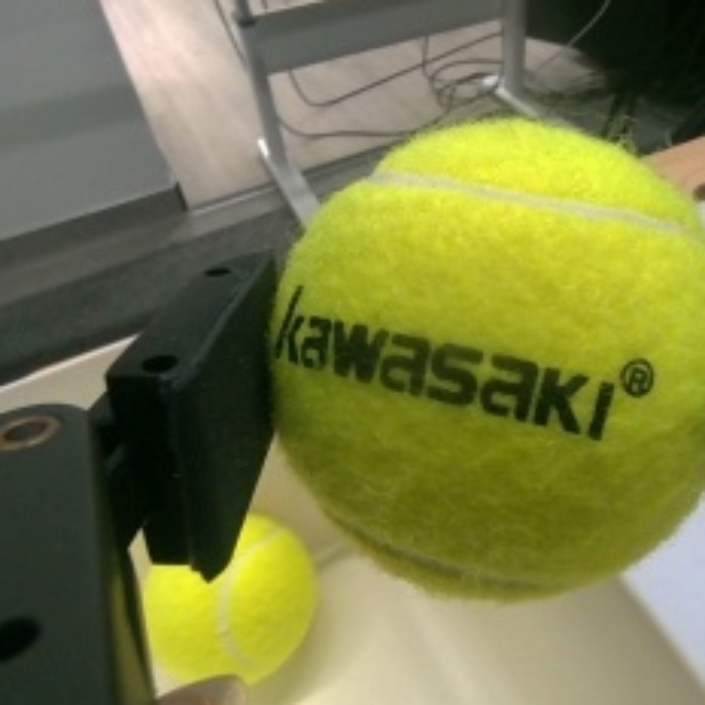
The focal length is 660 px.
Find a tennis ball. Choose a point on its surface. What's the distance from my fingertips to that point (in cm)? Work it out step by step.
Where the fingertips would meet: at (484, 326), depth ≈ 10.8 cm
Tennis ball: at (505, 332), depth ≈ 8.4 cm
Ahead = object depth - fingertip depth = 8.4 - 10.8 = -2.4 cm
Right of the fingertips ≈ 0.2 cm
Down from the fingertips ≈ 0.2 cm
Straight-line distance = √(ahead² + right² + down²) = √((-2.4)² + 0.2² + 0.2²) = 2.4 cm
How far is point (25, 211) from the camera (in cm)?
159.5
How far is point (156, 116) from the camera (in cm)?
214.5
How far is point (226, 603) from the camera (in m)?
0.241
